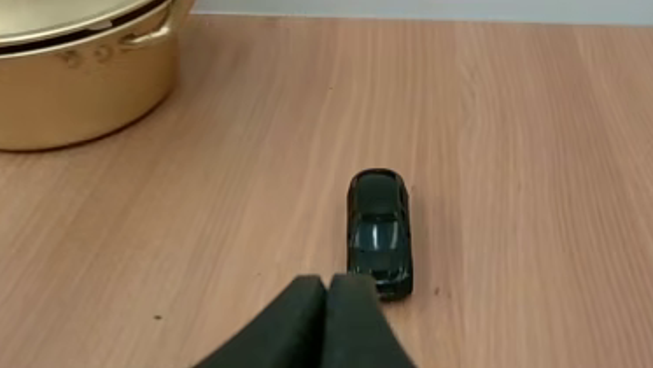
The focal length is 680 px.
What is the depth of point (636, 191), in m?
0.338
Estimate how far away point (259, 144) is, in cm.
36.6
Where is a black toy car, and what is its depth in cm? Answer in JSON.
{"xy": [379, 226], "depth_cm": 28.4}
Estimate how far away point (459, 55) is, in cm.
45.0
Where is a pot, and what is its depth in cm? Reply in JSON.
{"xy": [37, 28], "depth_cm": 31.5}
